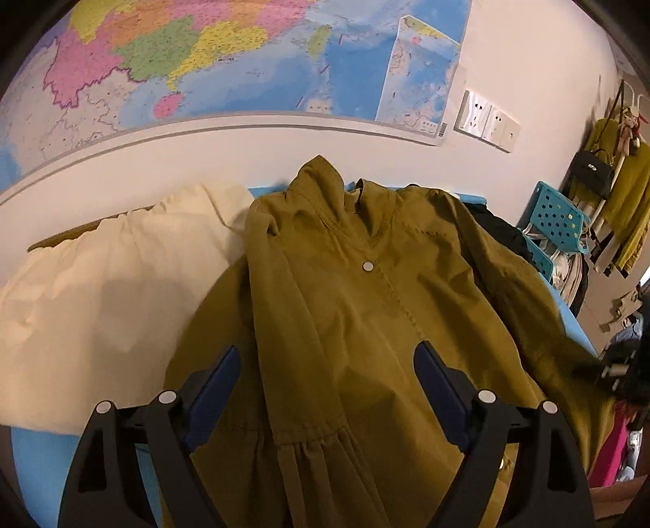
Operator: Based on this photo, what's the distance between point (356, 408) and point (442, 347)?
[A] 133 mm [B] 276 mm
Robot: [A]
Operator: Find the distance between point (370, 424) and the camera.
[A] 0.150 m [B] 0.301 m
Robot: [A]
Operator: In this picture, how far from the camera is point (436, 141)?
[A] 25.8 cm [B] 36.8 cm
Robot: [B]
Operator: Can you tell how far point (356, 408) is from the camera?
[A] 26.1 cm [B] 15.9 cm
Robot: [B]
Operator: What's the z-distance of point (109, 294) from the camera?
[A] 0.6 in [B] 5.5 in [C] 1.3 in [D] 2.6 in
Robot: [B]
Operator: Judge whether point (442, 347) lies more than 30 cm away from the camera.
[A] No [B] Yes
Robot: [A]
